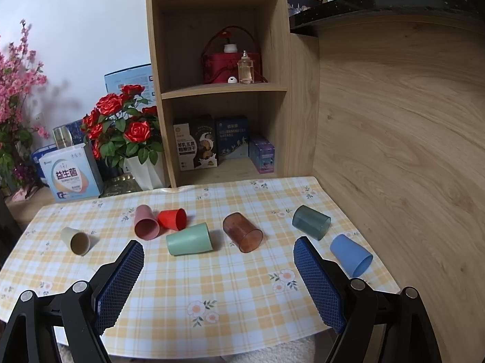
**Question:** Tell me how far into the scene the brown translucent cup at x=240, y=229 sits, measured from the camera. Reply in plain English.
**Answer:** Looks like 19.5 inches.

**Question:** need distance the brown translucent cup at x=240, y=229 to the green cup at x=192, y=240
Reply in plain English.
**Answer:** Approximately 4.5 inches.

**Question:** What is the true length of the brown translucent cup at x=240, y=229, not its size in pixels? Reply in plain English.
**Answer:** Best guess, 4.3 inches.

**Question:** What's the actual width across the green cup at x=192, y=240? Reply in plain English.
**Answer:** Maybe 2.5 inches.

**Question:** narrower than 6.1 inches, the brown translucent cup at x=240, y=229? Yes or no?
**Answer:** Yes

